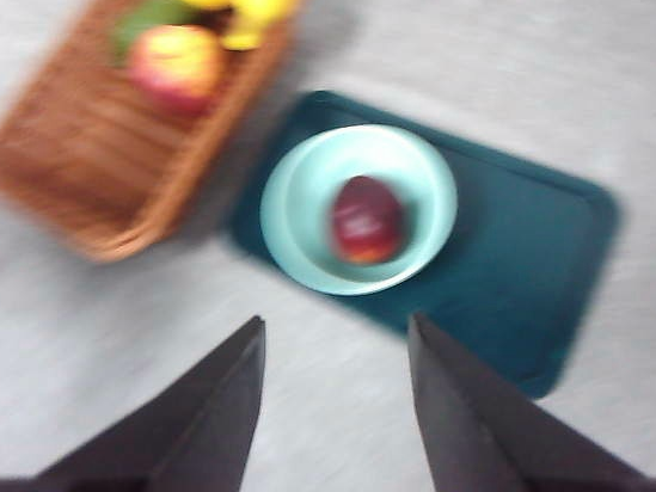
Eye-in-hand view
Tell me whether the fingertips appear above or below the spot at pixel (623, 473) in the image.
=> above
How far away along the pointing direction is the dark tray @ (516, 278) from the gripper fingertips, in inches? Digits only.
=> 8.8
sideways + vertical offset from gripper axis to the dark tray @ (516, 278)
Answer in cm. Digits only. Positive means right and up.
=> (12.6, -11.1)
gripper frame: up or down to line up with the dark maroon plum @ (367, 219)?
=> down
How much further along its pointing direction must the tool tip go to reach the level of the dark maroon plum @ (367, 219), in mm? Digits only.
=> 219
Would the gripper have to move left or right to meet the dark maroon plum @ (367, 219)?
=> right
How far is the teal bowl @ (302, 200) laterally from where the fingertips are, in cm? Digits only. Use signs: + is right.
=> -2.3
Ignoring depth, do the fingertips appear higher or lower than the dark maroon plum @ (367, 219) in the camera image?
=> lower
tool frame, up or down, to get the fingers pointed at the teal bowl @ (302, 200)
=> down
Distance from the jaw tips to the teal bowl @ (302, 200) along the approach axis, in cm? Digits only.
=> 26.1
